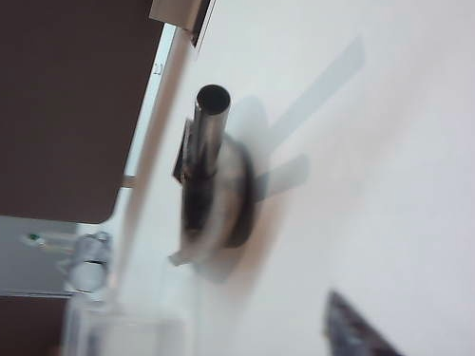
The gap between the jaw tips and the scoop at (211, 177) is about 21.4 centimeters.
